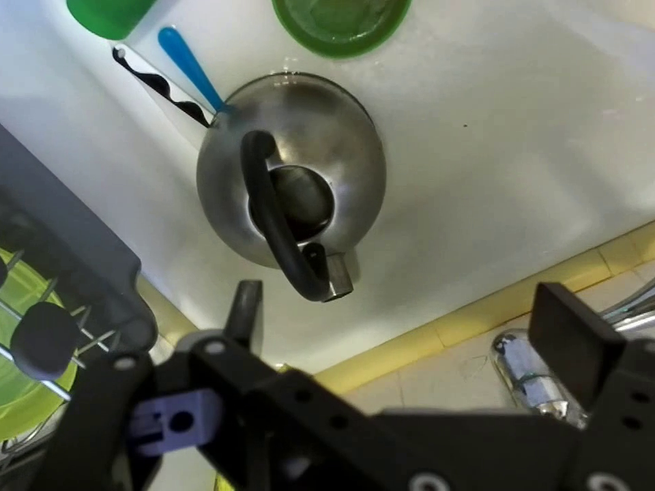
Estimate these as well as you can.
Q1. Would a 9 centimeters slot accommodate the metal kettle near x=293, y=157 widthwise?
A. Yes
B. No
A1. B

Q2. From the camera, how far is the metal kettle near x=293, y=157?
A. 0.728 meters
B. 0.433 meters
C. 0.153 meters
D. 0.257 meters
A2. B

